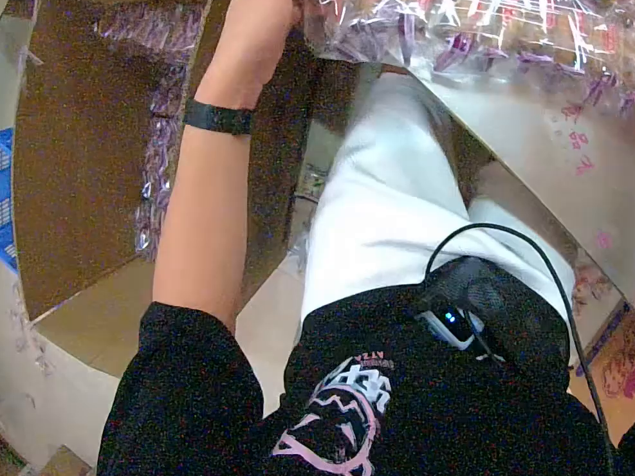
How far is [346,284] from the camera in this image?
46.1 centimetres

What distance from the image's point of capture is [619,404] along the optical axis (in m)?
0.715

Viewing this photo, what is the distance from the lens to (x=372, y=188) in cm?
45.6

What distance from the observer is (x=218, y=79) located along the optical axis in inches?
10.69

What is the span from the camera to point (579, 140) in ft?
1.051

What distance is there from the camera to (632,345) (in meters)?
0.779

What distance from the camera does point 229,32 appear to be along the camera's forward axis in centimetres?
26.4

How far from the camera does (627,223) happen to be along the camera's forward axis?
331mm

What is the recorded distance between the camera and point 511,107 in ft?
1.093
